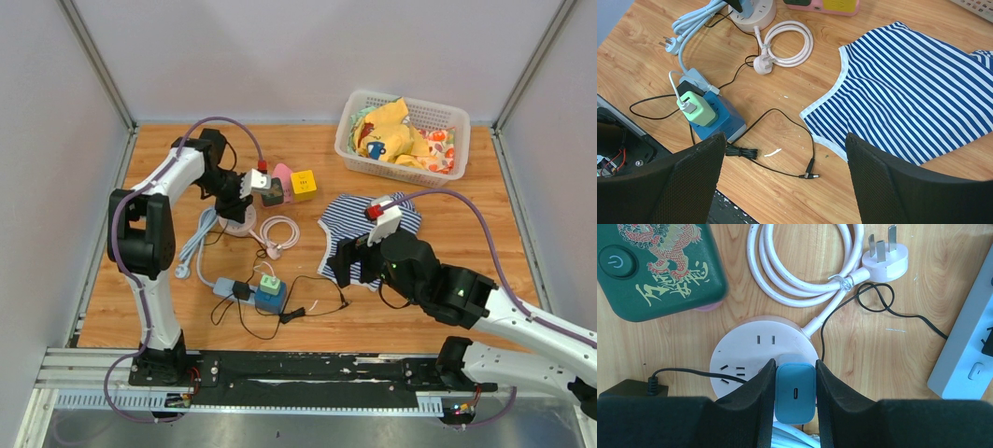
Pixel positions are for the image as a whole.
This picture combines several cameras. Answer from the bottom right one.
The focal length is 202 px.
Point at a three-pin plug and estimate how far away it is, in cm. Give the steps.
Position in the image: (885, 259)
Edges: (877, 241), (895, 279)
Apparent size = √((895 - 877)² + (279 - 241)²) = 42 px
Actual size ≈ 3.4 cm
Distance from the camera = focal length × actual size / apparent size = 202 × 3.4 / 42 = 16.4 cm
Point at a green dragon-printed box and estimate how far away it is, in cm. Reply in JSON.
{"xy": [653, 266], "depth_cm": 9.7}
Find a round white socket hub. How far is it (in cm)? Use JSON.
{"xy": [746, 346], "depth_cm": 17.4}
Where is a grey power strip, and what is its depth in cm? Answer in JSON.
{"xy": [970, 350], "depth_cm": 19.1}
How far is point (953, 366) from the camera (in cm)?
19.8
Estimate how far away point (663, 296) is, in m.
0.101
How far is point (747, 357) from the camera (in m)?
0.177
